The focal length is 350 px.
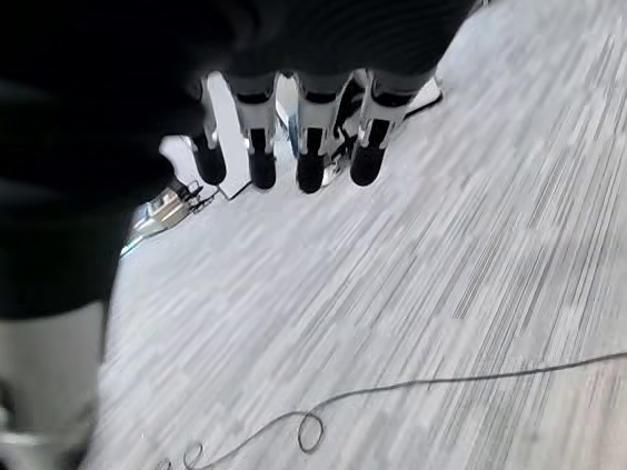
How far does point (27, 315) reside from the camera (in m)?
0.09

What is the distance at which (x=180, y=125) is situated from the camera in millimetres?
88

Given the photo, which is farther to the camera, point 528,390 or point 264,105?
point 528,390

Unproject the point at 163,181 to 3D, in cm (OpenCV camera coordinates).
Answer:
(-4.1, -1.5, 9.4)

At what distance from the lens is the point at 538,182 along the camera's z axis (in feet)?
1.25

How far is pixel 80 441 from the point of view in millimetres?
132

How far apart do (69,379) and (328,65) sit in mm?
130

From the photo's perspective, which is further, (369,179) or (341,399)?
(341,399)

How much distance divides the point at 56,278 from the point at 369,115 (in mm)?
124

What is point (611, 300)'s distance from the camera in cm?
24.8

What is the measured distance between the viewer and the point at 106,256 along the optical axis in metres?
0.10

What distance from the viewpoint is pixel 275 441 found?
0.948ft

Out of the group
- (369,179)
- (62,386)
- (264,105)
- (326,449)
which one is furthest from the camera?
(326,449)

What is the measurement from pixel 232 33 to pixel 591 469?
9.80 inches

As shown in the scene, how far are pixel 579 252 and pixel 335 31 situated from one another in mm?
297

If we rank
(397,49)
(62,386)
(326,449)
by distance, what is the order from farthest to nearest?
(326,449), (62,386), (397,49)

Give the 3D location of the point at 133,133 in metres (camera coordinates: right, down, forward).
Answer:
(-0.043, -0.024, 0.083)

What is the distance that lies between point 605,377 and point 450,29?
0.751 ft

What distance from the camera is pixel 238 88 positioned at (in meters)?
0.16

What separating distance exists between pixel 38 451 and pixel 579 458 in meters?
0.25

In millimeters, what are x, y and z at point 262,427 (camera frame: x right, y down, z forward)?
(-46, 173, 307)

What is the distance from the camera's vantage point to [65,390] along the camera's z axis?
11.5 cm

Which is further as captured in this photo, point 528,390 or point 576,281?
point 576,281
